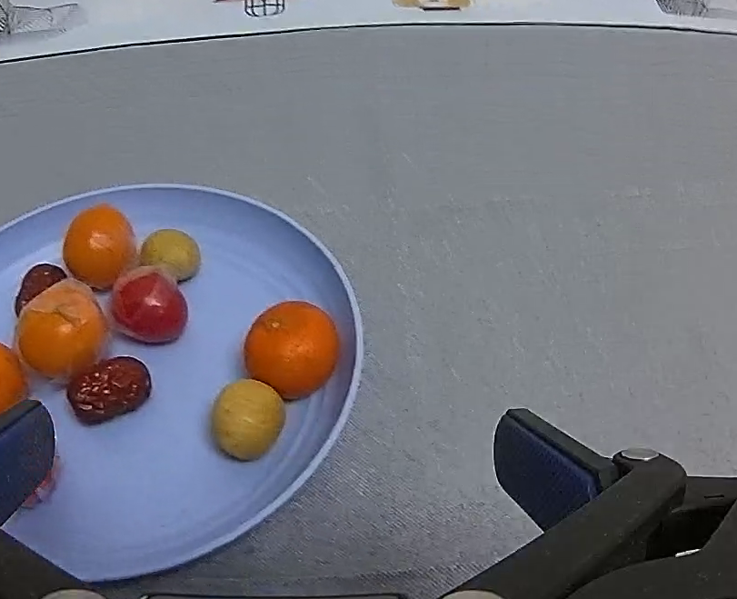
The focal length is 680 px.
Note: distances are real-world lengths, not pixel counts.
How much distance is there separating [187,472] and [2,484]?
0.446ft

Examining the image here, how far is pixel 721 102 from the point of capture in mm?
428

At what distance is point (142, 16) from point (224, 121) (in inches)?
7.20

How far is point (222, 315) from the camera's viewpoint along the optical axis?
0.287 m

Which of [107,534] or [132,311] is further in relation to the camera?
[132,311]

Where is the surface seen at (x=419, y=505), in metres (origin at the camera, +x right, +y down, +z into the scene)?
(0.019, 0.073, 0.235)

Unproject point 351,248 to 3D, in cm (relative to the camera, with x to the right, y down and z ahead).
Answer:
(-0.8, -2.4, 32.5)

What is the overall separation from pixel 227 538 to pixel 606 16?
1.652 feet

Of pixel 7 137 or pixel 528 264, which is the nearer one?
pixel 528 264

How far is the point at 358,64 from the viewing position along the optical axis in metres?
0.448

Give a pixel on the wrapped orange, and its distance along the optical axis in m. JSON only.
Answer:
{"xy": [64, 338], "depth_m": 0.243}

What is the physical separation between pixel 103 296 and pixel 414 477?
0.530 ft

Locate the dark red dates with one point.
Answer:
(41, 284)

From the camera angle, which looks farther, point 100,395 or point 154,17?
point 154,17

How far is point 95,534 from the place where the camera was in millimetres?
217

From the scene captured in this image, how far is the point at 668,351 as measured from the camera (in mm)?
281

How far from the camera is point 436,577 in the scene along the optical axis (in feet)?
0.708

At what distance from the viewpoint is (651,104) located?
0.421m

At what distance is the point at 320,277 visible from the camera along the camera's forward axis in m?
0.284
